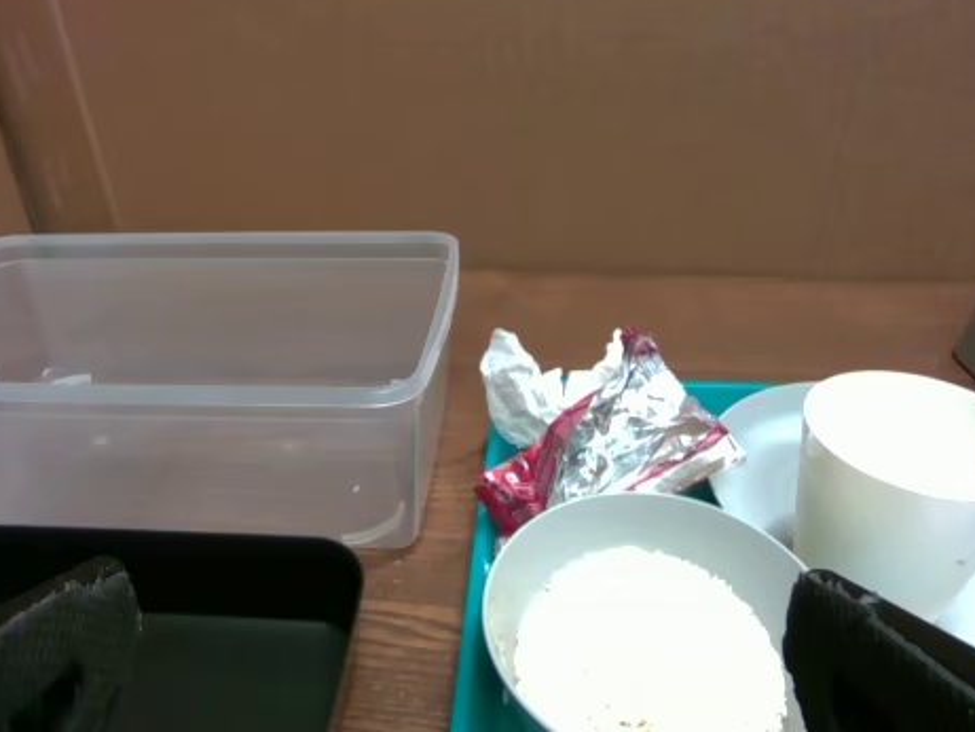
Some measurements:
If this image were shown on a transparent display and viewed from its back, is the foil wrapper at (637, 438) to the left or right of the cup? Right
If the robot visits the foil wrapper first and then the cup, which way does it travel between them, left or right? Right
